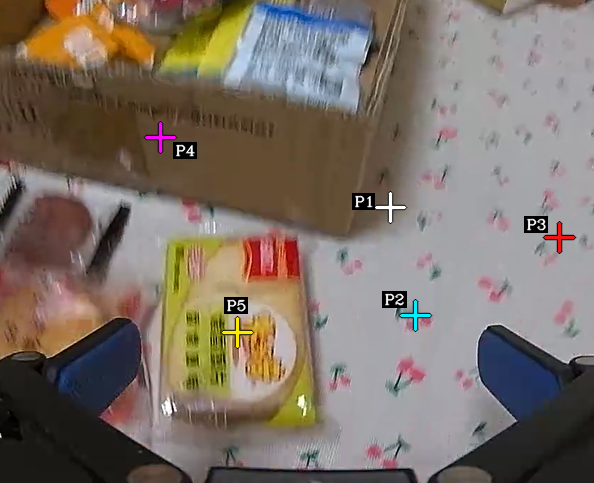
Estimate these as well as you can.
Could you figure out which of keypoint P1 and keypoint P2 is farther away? keypoint P1
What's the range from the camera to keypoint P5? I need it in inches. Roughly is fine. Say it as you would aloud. eight inches
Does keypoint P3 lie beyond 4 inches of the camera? yep
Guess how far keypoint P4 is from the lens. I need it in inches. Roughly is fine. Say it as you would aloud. nine inches
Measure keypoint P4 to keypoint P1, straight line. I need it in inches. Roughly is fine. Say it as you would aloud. five inches
